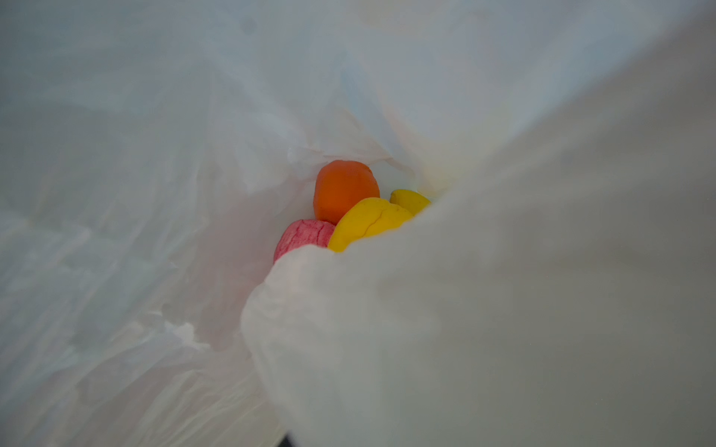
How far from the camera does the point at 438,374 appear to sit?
10.9 centimetres

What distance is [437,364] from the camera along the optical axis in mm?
112

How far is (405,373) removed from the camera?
11.2 centimetres

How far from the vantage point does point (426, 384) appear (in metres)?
0.071

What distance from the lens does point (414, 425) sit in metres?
0.112

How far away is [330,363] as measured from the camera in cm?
12.1

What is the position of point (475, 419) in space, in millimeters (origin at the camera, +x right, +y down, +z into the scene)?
(40, 79, 103)

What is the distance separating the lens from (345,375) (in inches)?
4.52

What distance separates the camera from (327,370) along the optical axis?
0.110m

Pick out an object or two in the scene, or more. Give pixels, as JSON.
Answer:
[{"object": "fruit", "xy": [345, 189]}]
